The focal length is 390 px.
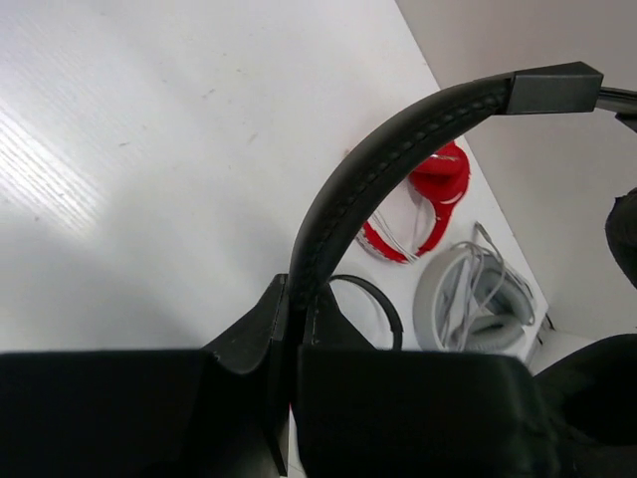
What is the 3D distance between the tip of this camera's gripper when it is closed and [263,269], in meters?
0.308

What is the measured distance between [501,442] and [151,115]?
409mm

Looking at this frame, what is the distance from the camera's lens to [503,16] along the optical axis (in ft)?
1.598

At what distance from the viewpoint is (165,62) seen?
37.7 cm

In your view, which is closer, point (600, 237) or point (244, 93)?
point (244, 93)

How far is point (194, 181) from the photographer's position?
400 mm

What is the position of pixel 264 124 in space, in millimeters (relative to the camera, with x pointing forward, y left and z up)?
(443, 62, 133)

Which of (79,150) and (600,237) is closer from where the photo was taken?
(79,150)

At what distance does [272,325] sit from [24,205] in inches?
12.80

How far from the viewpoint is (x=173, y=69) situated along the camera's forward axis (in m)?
0.382

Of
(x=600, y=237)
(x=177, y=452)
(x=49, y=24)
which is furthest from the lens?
(x=600, y=237)

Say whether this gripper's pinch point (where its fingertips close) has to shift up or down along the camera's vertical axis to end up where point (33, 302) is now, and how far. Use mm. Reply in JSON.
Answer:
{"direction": "down", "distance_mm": 34}

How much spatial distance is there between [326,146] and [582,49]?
0.325 metres

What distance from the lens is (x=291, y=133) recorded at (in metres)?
0.465

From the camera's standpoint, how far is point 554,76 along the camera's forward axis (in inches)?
3.86

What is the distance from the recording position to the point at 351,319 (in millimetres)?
534

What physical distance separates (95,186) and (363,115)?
1.120 ft

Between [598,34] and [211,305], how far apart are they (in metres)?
0.530

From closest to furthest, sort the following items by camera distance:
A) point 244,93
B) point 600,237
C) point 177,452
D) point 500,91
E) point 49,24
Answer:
1. point 177,452
2. point 500,91
3. point 49,24
4. point 244,93
5. point 600,237

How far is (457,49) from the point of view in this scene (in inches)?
21.85

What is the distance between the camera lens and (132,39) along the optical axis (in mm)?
360

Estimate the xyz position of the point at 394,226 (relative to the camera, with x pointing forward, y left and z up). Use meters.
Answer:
(0.575, -0.112, 0.024)

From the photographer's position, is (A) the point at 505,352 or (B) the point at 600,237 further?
(B) the point at 600,237

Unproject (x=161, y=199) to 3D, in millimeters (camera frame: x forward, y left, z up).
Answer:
(383, 154, 42)

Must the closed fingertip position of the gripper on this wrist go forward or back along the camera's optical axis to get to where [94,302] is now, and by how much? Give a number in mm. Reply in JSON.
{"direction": "forward", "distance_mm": 204}

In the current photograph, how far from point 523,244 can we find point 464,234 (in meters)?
0.185

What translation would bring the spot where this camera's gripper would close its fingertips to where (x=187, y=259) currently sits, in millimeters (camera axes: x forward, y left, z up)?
(251, 128, -1)
